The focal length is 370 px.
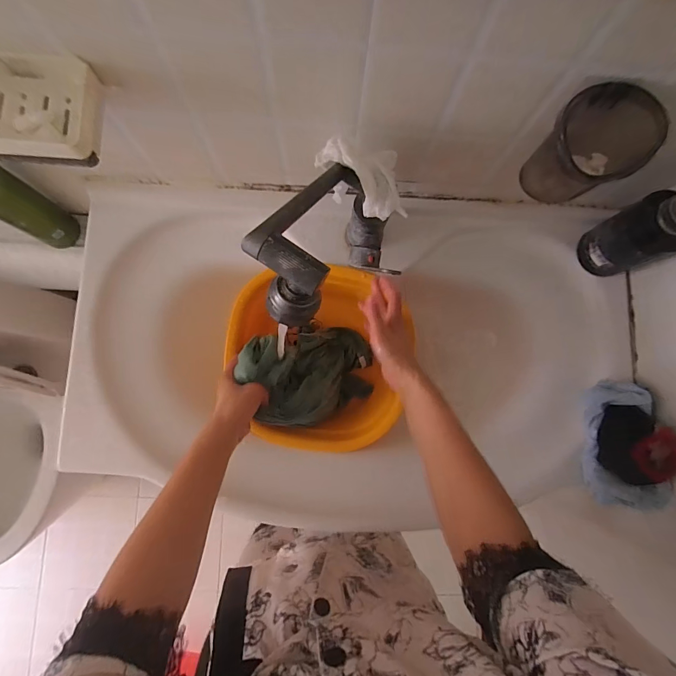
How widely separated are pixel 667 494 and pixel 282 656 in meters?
0.53

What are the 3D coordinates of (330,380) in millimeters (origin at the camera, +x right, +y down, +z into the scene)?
(-12, 64, 553)

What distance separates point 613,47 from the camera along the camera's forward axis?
1.004ft

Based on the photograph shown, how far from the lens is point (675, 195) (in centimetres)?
44.0

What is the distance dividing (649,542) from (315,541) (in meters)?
0.51

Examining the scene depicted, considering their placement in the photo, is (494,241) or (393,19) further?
(494,241)

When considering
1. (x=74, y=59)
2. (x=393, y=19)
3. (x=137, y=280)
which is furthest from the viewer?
(x=137, y=280)

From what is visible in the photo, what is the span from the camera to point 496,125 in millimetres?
400

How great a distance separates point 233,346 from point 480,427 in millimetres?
459

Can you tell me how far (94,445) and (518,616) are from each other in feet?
1.76

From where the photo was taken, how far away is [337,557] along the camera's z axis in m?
0.47

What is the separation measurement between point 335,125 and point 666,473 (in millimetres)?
612

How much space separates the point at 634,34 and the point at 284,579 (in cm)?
62.8

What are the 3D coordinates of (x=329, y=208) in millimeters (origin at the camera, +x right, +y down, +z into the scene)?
(-14, -196, 554)

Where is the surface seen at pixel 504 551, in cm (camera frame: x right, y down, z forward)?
(15.3, 19.6, 33.5)

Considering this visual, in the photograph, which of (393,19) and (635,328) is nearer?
(393,19)

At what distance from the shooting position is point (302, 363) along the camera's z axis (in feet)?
1.85

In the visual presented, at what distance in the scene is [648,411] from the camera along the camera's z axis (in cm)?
49.7

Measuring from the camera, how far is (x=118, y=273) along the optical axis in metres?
0.54

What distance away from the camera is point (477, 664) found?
0.834 ft

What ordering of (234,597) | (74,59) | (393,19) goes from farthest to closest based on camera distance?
(234,597) → (74,59) → (393,19)

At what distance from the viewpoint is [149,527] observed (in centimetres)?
34.5

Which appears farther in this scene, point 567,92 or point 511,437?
point 511,437
